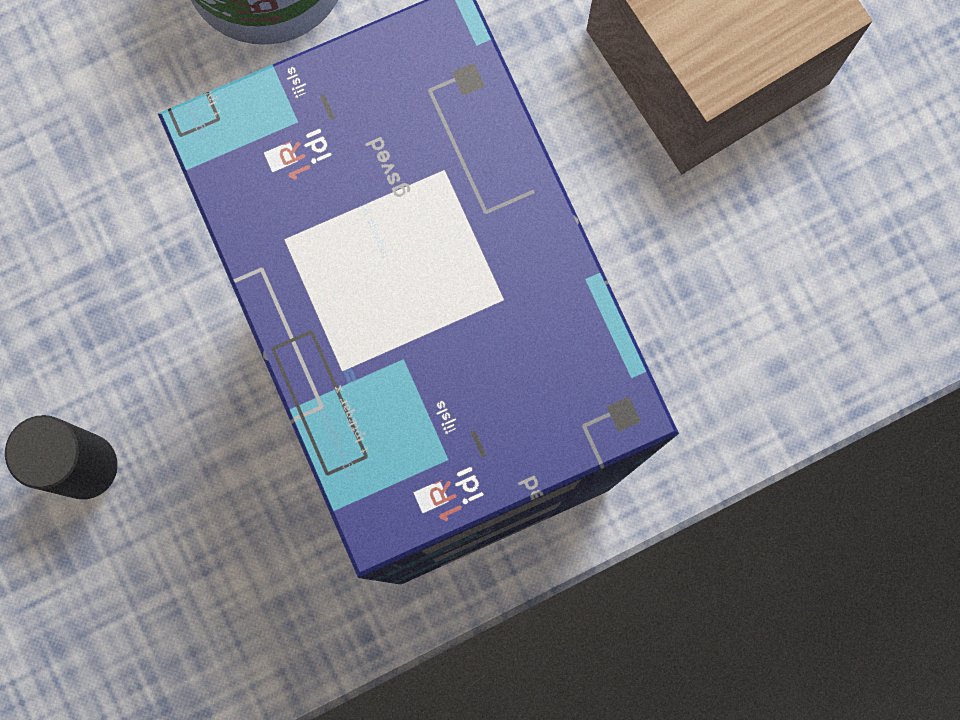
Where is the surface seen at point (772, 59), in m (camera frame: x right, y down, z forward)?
(0.075, -0.077, 0.403)

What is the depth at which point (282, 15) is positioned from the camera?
1.435 feet

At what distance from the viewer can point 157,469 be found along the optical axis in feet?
1.44

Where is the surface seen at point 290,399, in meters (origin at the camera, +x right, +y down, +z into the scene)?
(-0.034, 0.007, 0.282)

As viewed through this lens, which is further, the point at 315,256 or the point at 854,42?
the point at 854,42

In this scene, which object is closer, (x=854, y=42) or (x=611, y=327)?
(x=611, y=327)

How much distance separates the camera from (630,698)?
1.13m

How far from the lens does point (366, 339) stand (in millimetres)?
284

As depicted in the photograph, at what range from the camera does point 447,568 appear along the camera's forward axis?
0.43m

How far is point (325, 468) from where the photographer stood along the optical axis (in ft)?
0.92

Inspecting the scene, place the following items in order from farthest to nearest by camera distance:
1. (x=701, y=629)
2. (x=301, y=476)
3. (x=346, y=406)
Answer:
(x=701, y=629), (x=301, y=476), (x=346, y=406)

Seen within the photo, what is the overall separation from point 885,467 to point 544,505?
34.35 inches

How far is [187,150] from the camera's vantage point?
289 mm

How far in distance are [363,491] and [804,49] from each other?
192 millimetres

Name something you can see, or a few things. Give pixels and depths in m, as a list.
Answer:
- box (419, 288): 0.285 m

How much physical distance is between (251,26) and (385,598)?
6.46 inches

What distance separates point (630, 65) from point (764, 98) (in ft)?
0.13

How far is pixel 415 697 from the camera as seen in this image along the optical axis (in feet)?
3.71
